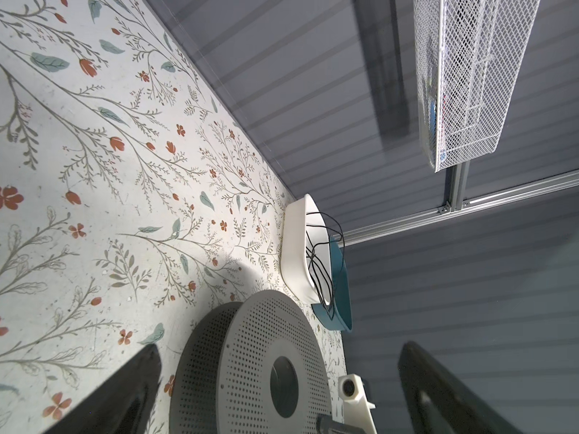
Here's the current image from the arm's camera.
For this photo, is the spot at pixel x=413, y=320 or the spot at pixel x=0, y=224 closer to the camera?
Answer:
the spot at pixel x=0, y=224
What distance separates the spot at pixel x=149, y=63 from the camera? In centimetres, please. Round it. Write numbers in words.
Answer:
thirty-two centimetres
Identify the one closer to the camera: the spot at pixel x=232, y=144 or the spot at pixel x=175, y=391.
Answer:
the spot at pixel x=175, y=391
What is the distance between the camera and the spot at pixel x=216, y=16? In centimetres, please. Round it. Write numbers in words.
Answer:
forty centimetres
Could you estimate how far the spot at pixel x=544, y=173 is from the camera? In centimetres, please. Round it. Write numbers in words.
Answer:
seventy-six centimetres
